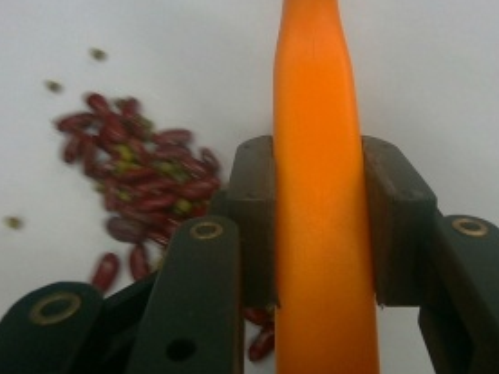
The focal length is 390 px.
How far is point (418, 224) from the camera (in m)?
0.08
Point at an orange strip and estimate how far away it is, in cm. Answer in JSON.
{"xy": [326, 349], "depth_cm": 8.2}
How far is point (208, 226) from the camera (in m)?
0.08
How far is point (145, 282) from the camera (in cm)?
7.4
